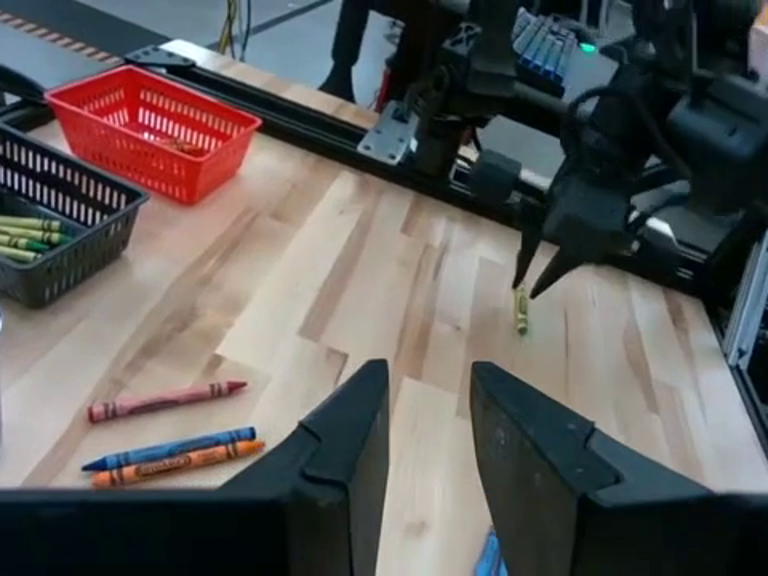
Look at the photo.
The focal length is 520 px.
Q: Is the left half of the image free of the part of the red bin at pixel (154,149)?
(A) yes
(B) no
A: B
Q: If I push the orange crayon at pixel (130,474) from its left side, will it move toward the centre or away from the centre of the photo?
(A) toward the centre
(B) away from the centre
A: A
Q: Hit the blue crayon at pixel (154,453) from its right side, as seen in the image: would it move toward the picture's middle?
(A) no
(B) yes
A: A
